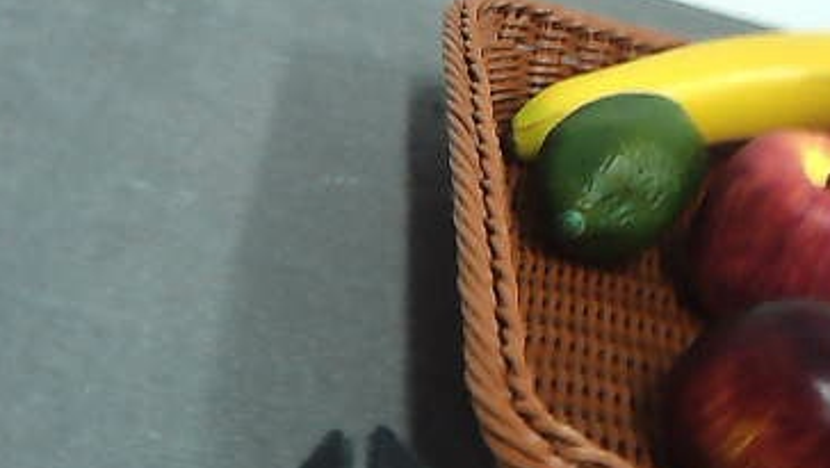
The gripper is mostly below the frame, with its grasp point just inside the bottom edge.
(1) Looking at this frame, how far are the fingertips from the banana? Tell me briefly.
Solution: About 342 millimeters from the banana.
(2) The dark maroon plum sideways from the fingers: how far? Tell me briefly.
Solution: 112 millimeters right.
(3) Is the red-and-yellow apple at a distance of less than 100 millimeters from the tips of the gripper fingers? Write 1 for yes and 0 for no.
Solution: 0
